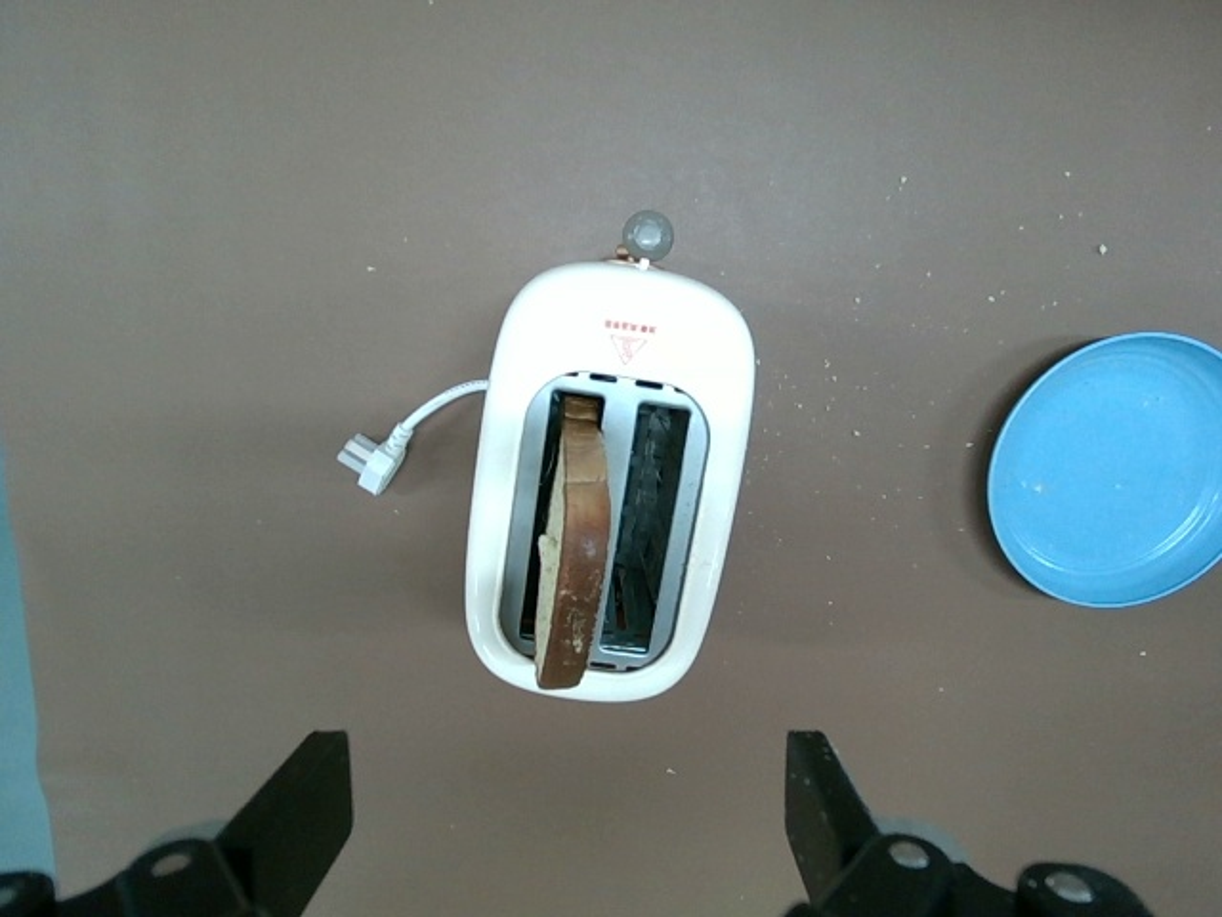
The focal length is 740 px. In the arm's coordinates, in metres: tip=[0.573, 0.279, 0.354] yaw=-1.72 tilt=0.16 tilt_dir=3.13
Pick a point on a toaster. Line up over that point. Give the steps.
Toaster: pixel (611, 373)
Spot straight below the gripper: (582, 548)
Gap right in the picture ≈ 0.014 m
Gap up in the picture ≈ 0.058 m
Picture right, in the arm's axes = (cos(yaw), sin(yaw)) = (cos(-1.72), sin(-1.72)) = (-0.149, -0.989)
Picture up, in the arm's axes = (-sin(yaw), cos(yaw)) = (0.989, -0.149)
Move = gap right * picture right + gap up * picture up = 0.014 * (-0.149, -0.989) + 0.058 * (0.989, -0.149) = (0.055, -0.022) m
Goal = tip + move = (0.573, 0.279) + (0.055, -0.022) = (0.628, 0.257) m
Length of the move = sqrt(0.055^2 + (-0.022)^2) = 0.059 m
Lined up before the move (within 0.02 m)? 0.059 >= 0.02, so no
